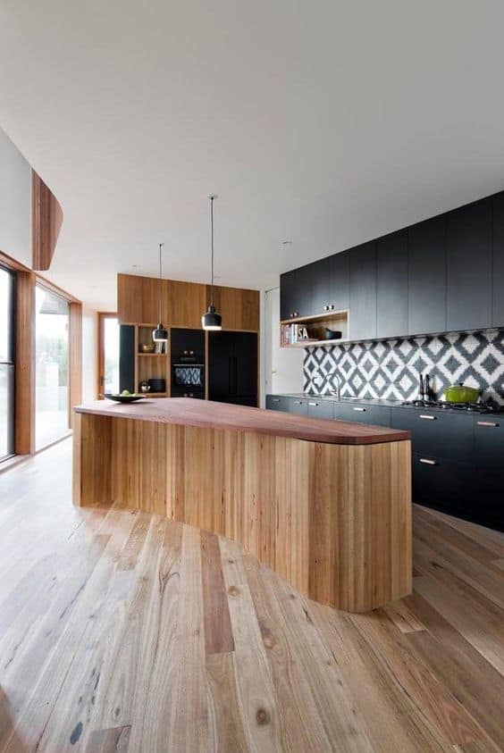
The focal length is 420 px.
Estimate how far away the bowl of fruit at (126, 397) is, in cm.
382.2
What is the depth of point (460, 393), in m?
3.648
